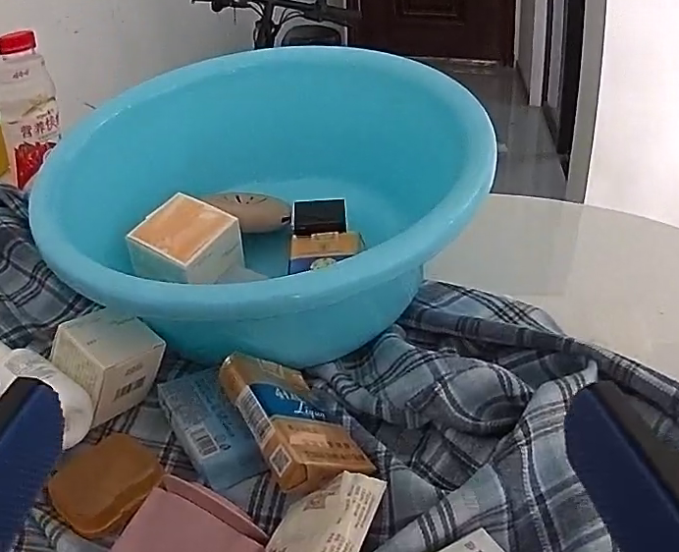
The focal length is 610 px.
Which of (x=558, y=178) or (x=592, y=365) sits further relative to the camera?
(x=558, y=178)

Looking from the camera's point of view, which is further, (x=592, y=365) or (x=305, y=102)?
(x=305, y=102)

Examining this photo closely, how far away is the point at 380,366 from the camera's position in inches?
14.24

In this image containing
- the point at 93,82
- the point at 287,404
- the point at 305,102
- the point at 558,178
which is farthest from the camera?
the point at 558,178

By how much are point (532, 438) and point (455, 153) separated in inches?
7.64

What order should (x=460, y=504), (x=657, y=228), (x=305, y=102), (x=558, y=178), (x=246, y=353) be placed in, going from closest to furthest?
(x=460, y=504) → (x=246, y=353) → (x=305, y=102) → (x=657, y=228) → (x=558, y=178)

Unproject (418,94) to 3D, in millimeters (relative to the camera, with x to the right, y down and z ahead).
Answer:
(60, -135, 437)

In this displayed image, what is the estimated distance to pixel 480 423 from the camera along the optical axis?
0.318 metres

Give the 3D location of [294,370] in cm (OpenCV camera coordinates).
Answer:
(-2.7, 5.8, 36.7)

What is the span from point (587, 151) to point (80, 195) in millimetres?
1567

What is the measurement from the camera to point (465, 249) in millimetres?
525

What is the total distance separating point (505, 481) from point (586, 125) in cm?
161.4

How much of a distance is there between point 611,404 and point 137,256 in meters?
0.368

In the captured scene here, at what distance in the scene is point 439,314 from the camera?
0.398 m

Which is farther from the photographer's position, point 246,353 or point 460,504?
point 246,353

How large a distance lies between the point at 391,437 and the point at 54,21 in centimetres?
124.9

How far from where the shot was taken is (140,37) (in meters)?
1.542

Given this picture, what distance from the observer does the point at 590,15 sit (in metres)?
1.545

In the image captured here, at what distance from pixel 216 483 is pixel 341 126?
31.4 centimetres

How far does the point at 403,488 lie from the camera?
28.6 cm

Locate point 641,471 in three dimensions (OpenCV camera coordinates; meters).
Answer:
(0.048, 0.032, 0.083)

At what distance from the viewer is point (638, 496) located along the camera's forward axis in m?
0.083

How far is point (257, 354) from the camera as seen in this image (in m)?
0.342
